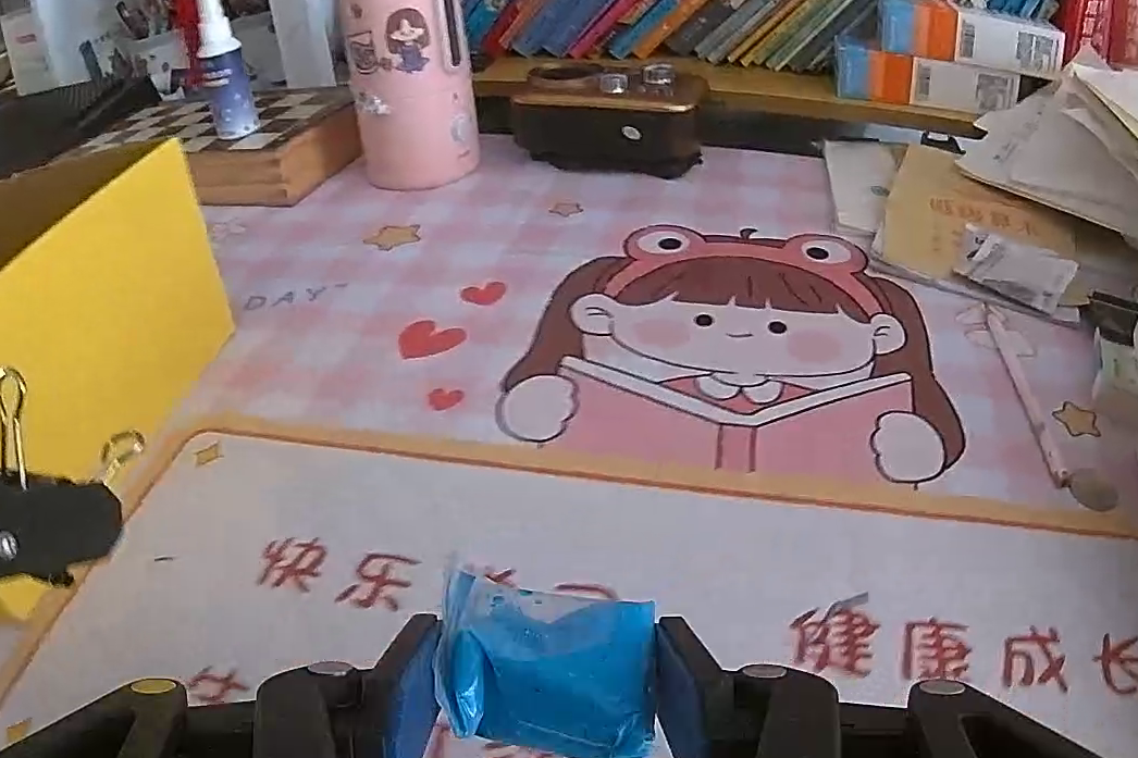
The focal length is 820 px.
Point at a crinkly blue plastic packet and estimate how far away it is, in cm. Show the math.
Location: (532, 669)
Edge pixels: (534, 747), (562, 594)
Span in pixels = √((562 - 534)² + (747 - 594)²) = 156 px
Real span ≈ 2.5 cm
Depth = focal length · real span / span in pixels = 820 · 2.5 / 156 = 13.1 cm
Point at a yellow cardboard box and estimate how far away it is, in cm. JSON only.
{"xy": [73, 271], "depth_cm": 29.3}
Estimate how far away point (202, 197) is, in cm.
56.1
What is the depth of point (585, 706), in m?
0.119
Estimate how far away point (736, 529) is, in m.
0.290
